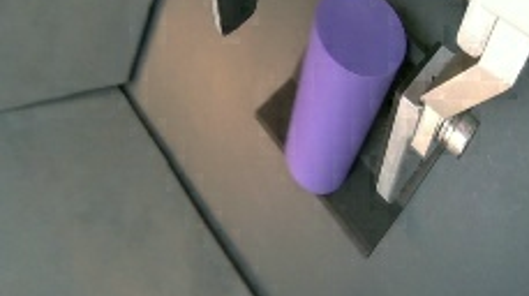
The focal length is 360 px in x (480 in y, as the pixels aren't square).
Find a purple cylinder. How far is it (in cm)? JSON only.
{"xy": [359, 42], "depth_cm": 18.4}
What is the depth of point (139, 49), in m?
0.406
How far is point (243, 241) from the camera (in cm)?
35.5
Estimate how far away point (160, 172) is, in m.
0.388
